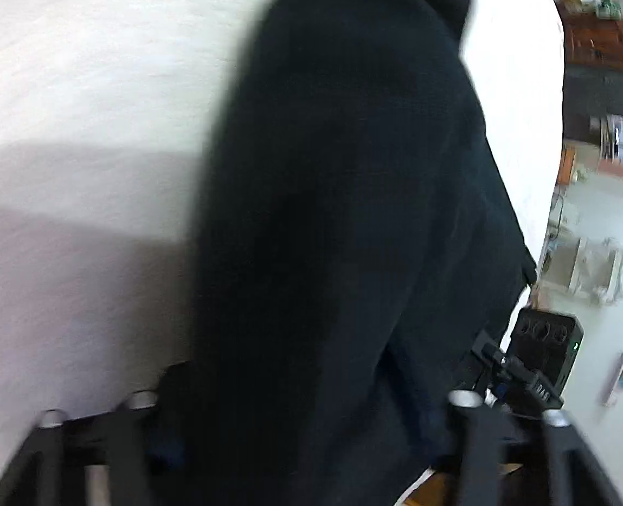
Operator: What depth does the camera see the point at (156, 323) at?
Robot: 8.8 centimetres
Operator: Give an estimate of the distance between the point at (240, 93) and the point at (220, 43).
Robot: 1.7 centimetres
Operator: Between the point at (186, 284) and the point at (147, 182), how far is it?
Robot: 3.2 centimetres
